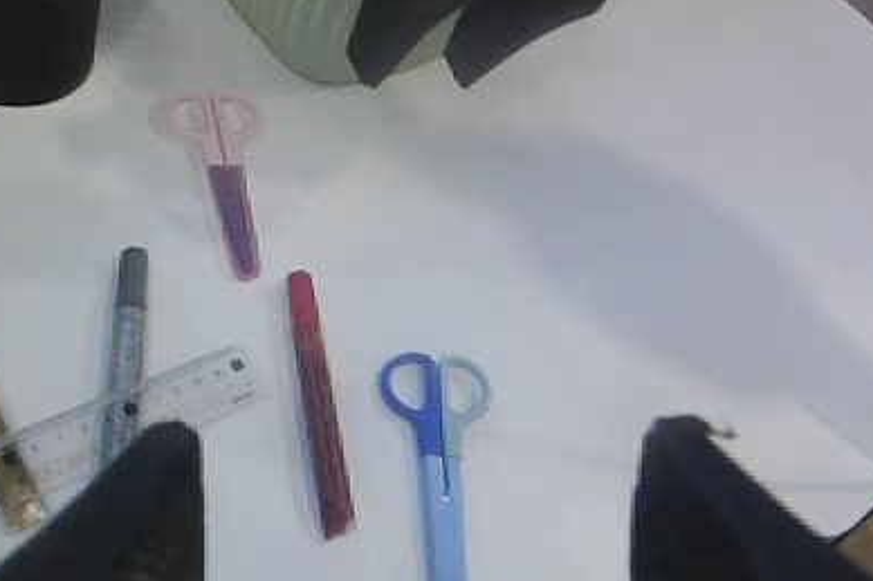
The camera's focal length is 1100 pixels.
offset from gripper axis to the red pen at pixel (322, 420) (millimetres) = left: 39, then down: 186
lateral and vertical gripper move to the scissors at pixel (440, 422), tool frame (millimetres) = right: 13, then down: 197
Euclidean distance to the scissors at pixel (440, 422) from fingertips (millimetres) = 384
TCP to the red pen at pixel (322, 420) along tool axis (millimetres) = 312
